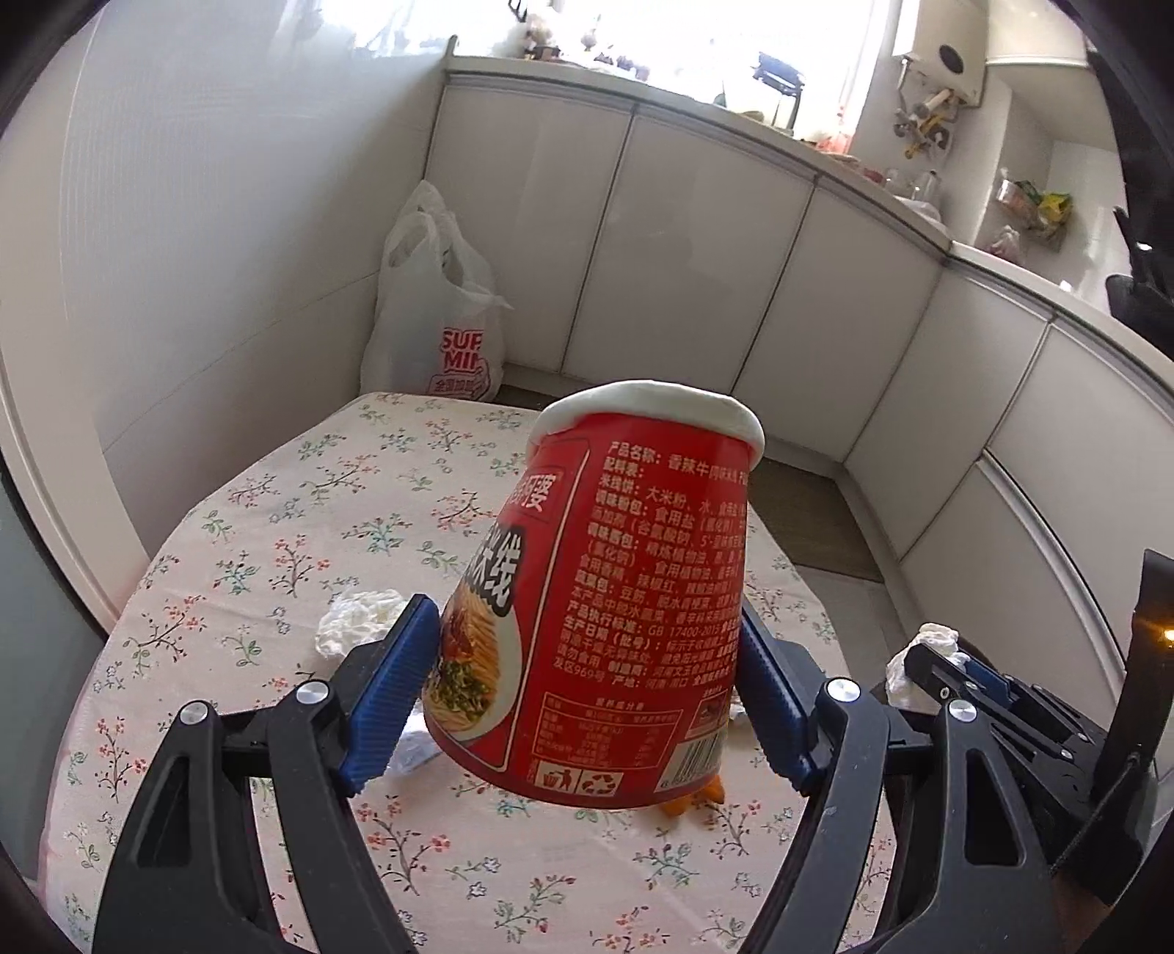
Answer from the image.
> Between the white shopping bag at (438, 339) and the red instant-noodle cup at (580, 680), what's the distance? Answer in m. Number only.
0.818
> how wide the red instant-noodle cup is? Answer in m. Number only.
0.061
> Give me the range from the camera to the red instant-noodle cup. Answer in m. Number only.
0.078
> please estimate depth for the white shopping bag at (438, 339)
Answer in m. Number only.
0.788
